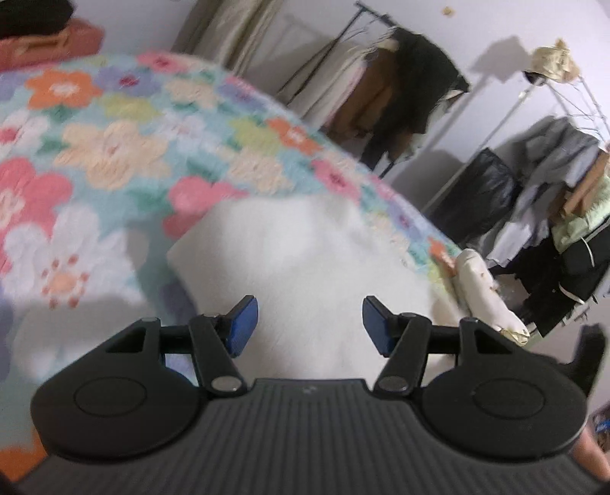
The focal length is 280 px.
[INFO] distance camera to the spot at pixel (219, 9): 86.8 centimetres
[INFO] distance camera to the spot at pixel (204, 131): 47.3 centimetres
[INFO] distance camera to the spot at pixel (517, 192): 106.7 centimetres
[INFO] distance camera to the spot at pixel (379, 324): 11.5 centimetres
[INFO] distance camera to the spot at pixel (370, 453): 4.0 centimetres
